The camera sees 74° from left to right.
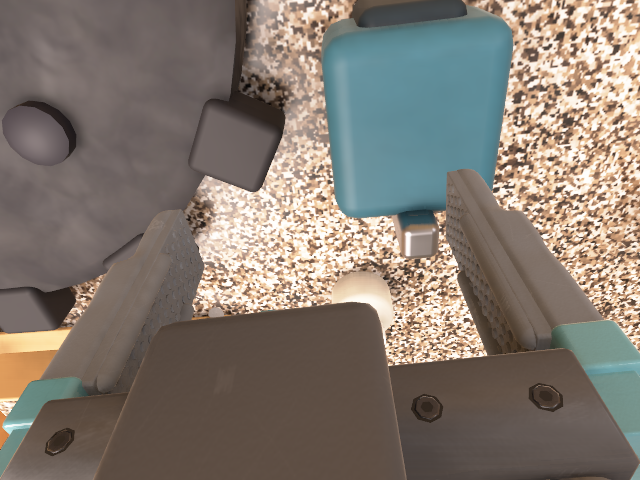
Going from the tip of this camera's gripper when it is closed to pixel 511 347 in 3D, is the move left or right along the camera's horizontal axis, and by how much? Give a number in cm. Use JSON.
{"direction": "right", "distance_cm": 4.7}

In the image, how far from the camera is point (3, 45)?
0.220 m

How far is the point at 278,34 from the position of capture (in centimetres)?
25.9

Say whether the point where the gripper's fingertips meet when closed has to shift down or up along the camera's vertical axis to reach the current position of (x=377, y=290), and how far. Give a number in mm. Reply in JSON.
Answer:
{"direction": "down", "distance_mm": 48}

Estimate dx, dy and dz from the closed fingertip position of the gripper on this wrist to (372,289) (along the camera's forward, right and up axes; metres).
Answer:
(0.188, 0.044, -0.047)

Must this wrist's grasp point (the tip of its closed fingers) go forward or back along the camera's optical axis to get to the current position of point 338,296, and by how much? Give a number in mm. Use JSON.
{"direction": "forward", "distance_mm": 195}

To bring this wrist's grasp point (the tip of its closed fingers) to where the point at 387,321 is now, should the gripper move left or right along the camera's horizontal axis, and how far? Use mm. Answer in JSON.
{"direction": "right", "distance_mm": 57}

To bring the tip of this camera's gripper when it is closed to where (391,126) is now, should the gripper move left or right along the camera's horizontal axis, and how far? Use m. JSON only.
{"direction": "right", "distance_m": 0.035}

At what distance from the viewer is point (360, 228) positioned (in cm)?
34.2

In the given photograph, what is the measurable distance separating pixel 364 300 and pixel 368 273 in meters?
0.031

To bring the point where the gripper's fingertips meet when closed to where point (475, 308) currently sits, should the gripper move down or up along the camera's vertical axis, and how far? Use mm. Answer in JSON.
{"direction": "down", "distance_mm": 27}

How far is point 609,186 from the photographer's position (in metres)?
0.319

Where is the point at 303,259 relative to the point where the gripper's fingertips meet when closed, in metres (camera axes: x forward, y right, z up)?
(0.202, -0.013, -0.023)

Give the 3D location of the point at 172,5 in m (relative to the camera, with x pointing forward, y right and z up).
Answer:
(0.209, -0.073, 0.116)

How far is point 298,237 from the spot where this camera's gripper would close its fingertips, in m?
0.190

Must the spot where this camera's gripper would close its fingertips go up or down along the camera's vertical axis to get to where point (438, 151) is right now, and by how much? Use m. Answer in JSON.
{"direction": "up", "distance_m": 0.036}

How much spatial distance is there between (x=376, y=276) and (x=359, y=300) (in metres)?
0.034

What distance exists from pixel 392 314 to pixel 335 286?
0.054 m

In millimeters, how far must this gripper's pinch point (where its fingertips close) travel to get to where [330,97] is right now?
69

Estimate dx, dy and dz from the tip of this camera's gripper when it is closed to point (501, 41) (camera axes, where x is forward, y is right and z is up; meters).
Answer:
(0.019, 0.078, 0.077)
